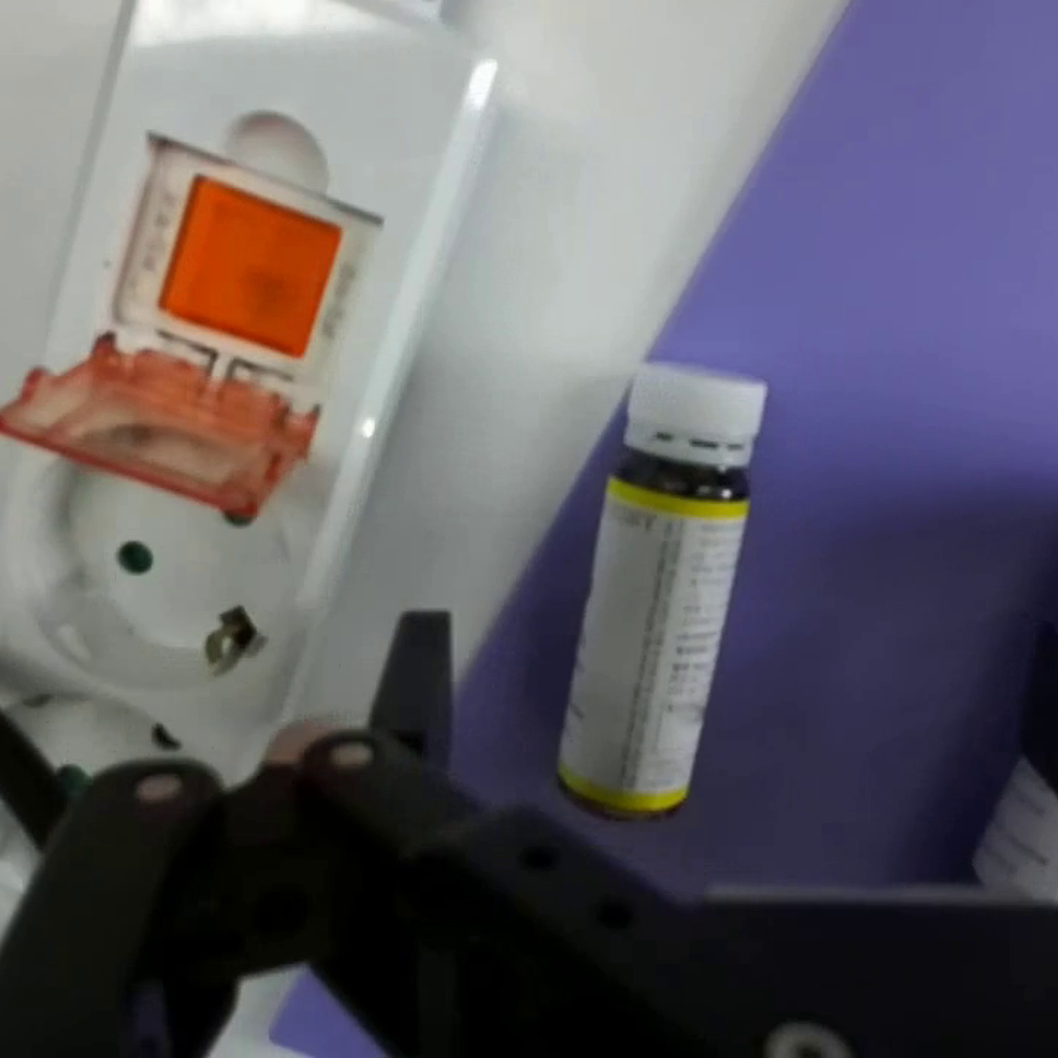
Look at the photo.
Imagine a barrier running down the right edge of the frame. Which would be nearer to it sideways, the white power strip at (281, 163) or the bottle at (666, 553)?
A) the bottle
B) the white power strip
A) the bottle
In the picture, is moving to the white power strip from the centre a move towards or away from the left edge?
A) towards
B) away from
A) towards
